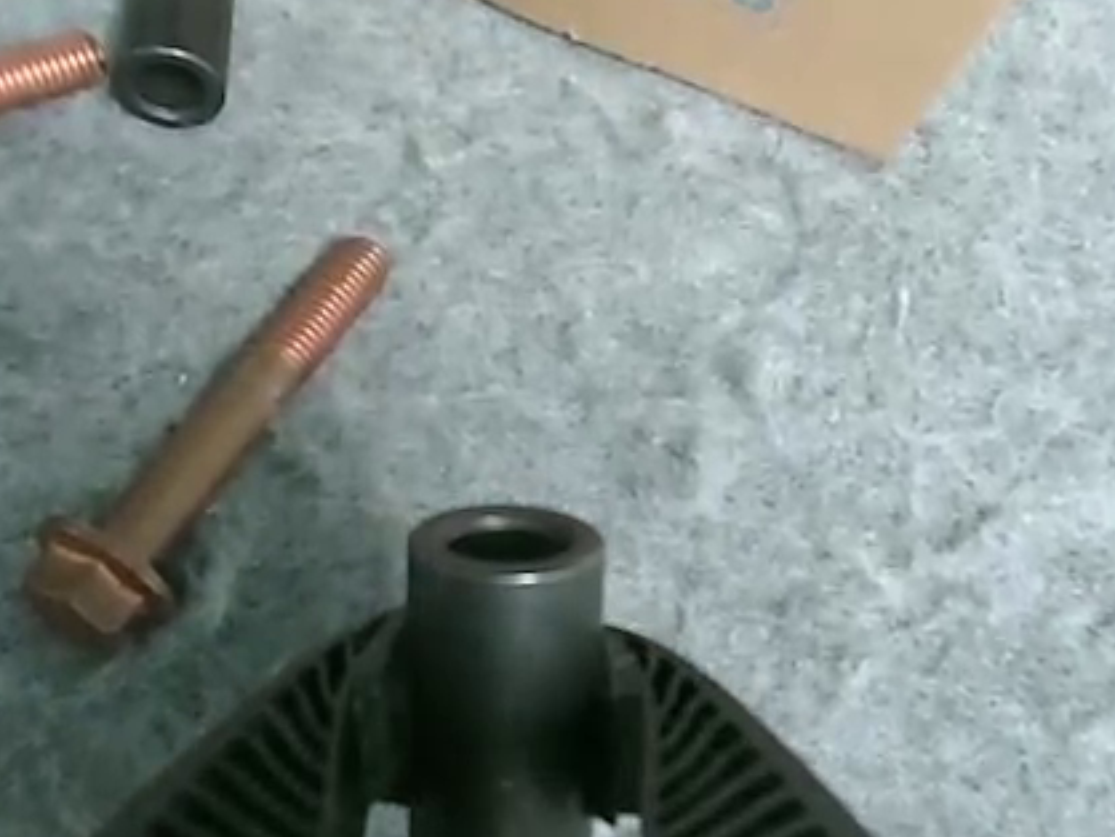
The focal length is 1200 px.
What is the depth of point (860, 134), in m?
0.225
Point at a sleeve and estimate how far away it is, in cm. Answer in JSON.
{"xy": [508, 798], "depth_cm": 11.6}
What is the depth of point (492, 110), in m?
0.215
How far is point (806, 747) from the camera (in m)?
0.175
